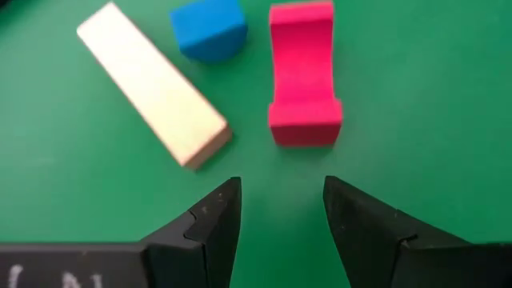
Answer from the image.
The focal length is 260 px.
- Scanning the image from left to right, is the pink arch-shaped block located at (302, 80) passed before the blue block located at (210, 29)?
= no
- If the picture stays fixed, which way must the frame move to put the cream bar in the centre, left or right?
= left
- To move the view from the pink arch-shaped block located at (302, 80) over to the cream bar, should the camera pan left or right?
= left
